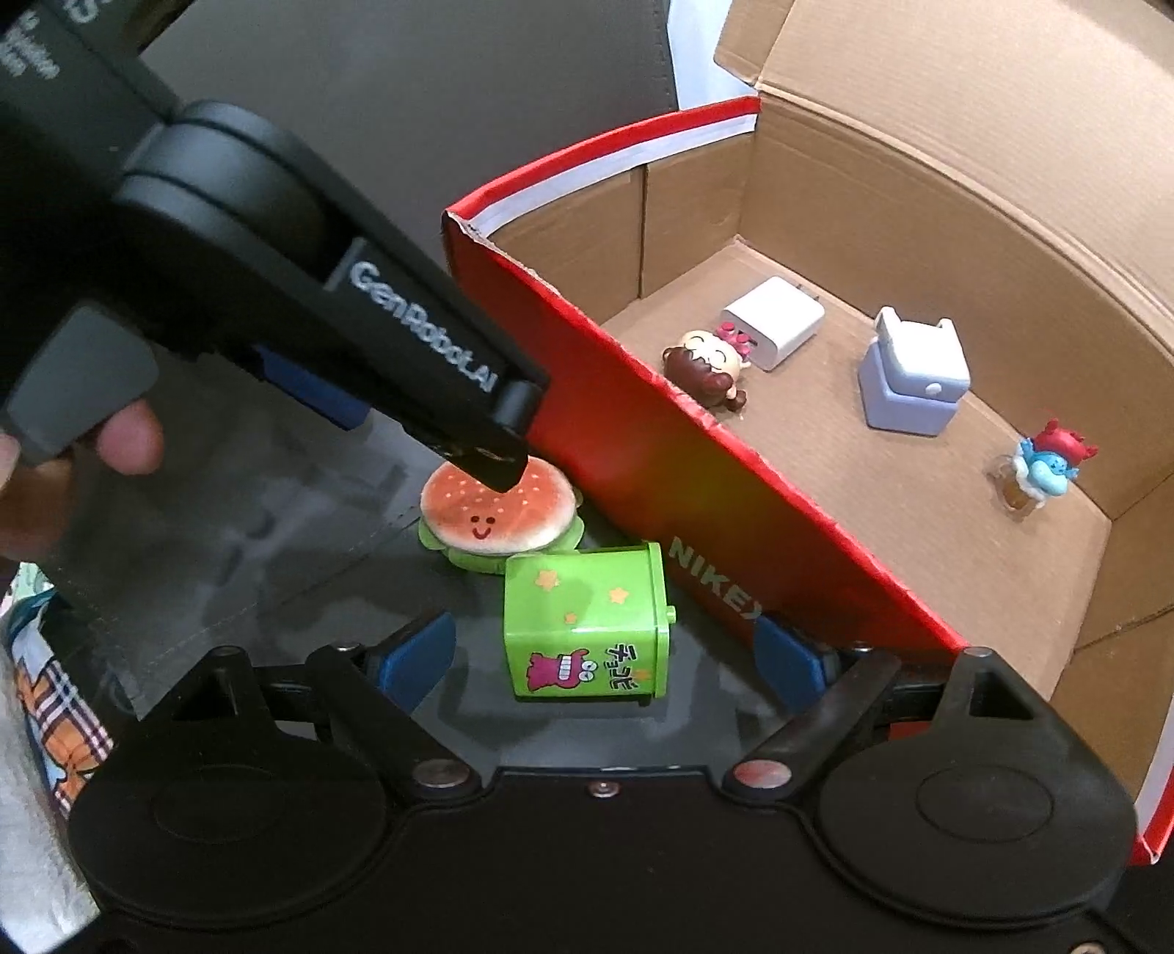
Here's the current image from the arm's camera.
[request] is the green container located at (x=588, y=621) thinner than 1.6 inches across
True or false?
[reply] False
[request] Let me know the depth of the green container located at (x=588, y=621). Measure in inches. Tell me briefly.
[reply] 6.5 inches from the camera.
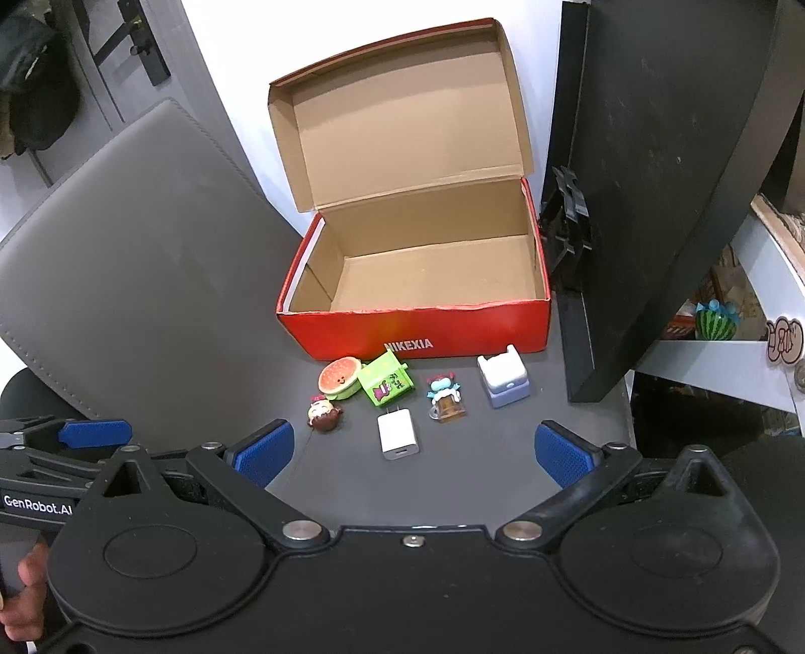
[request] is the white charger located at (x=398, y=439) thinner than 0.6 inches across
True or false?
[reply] False
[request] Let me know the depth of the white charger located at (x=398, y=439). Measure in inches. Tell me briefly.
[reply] 15.5 inches from the camera.
